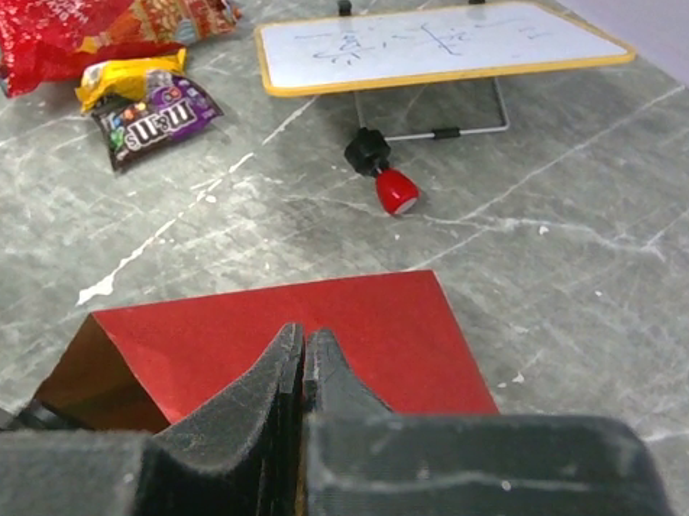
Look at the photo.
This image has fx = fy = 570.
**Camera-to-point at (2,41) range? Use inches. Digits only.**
19.9

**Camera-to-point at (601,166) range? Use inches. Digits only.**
22.7

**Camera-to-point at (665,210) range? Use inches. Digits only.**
22.2

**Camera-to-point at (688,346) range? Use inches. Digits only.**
20.1

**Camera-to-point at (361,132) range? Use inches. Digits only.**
21.3

